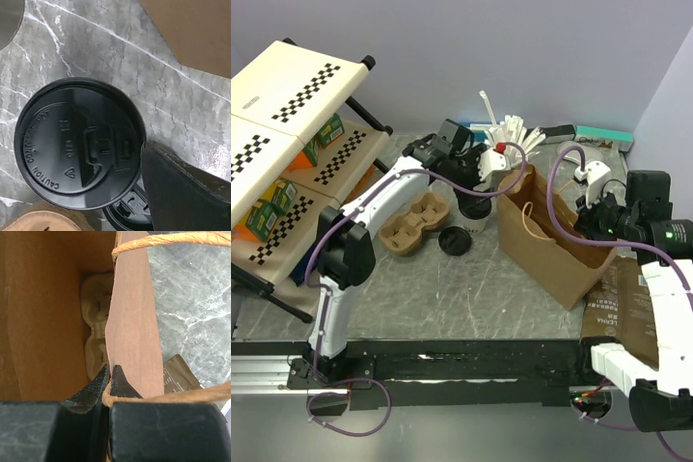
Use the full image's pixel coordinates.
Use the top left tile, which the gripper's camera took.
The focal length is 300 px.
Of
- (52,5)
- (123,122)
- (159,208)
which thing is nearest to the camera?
(159,208)

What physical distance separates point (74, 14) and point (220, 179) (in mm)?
238

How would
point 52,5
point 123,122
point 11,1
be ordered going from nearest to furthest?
point 123,122 → point 11,1 → point 52,5

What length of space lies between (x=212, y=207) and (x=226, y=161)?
0.237 m

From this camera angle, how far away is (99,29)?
0.965 feet

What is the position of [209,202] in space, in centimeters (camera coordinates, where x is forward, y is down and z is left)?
(8.3, 2.3, -2.5)

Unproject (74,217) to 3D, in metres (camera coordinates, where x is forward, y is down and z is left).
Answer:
(0.256, 0.090, 0.036)

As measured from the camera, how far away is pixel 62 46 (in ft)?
0.973

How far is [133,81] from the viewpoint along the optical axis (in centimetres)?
29.8

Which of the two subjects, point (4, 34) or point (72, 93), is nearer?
point (72, 93)

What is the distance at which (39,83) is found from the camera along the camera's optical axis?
0.301 m

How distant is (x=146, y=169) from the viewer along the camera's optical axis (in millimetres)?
144

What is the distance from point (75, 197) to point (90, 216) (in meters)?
0.137

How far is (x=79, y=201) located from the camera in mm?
188

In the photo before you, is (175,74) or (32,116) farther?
(175,74)

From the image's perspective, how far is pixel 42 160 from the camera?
188 mm

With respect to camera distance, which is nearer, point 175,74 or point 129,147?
point 129,147

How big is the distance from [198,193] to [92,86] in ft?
0.367

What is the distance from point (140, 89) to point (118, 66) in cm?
3.2

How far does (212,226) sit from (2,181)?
27.8cm

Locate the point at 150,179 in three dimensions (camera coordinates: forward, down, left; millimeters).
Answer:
(136, 29, -15)

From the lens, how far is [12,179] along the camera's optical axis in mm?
312

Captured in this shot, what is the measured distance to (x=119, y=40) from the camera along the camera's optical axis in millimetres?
294
